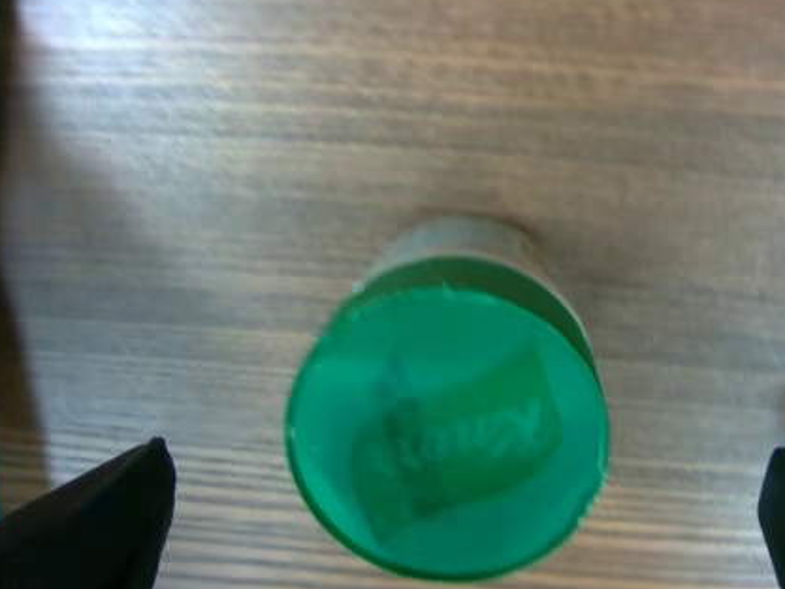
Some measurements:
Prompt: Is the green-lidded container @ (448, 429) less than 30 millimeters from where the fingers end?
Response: Yes.

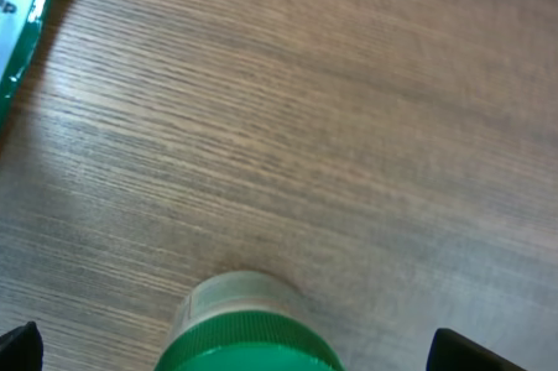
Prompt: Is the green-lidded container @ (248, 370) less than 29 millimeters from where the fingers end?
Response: Yes.

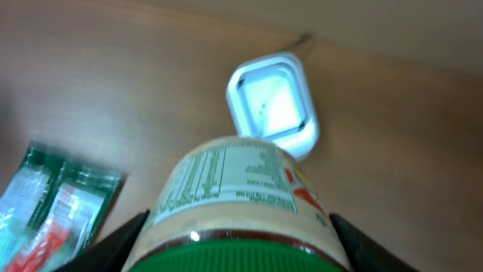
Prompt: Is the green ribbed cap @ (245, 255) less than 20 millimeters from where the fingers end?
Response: No.

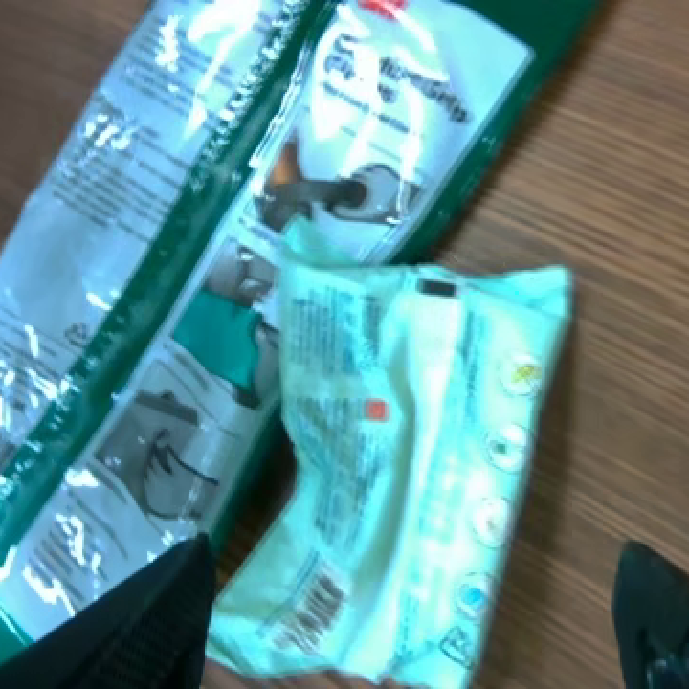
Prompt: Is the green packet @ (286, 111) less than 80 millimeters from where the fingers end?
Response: No.

